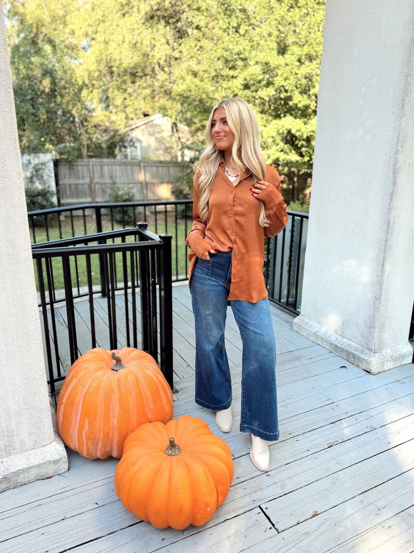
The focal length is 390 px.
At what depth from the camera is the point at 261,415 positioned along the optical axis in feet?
6.31

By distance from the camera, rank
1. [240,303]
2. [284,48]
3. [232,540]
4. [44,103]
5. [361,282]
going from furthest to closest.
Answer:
[44,103], [284,48], [361,282], [240,303], [232,540]

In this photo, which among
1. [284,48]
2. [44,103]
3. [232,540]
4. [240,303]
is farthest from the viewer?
[44,103]

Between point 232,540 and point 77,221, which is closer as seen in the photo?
point 232,540

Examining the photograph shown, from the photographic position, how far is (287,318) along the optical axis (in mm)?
3771

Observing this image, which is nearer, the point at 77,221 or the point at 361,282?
the point at 361,282

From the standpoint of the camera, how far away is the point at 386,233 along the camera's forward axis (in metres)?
2.55

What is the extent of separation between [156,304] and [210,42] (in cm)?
1087

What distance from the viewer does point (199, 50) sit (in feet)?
38.3

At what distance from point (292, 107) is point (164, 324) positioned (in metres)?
10.1

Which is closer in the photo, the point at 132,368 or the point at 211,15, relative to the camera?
the point at 132,368

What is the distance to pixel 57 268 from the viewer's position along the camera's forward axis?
280 inches

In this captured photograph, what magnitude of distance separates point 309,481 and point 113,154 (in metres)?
13.9

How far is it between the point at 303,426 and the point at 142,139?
1588cm

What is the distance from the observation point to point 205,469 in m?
1.55

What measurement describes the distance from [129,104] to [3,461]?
1433cm

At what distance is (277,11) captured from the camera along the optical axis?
9.84 metres

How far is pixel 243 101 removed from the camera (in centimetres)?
184

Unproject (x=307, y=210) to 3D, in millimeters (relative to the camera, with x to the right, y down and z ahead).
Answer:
(2101, -1372, 8148)

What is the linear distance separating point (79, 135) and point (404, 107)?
1250cm

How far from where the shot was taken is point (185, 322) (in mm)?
3695

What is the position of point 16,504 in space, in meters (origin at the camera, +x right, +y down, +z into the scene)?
(-0.82, 0.97, 1.68)

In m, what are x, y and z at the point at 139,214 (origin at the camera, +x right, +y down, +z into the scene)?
(-2.32, -2.12, 13.36)
